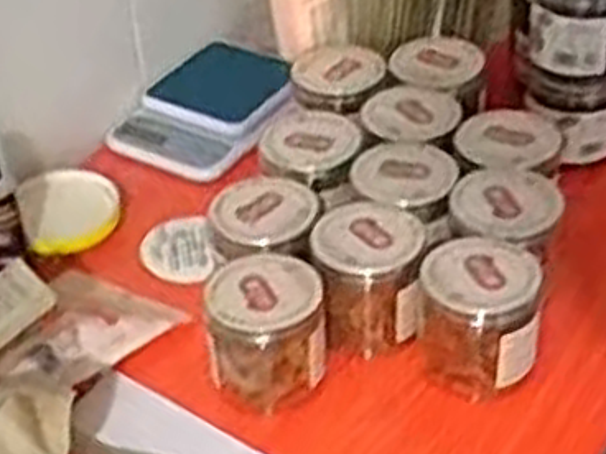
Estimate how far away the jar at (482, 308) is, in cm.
83.6
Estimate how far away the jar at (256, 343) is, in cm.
84.6
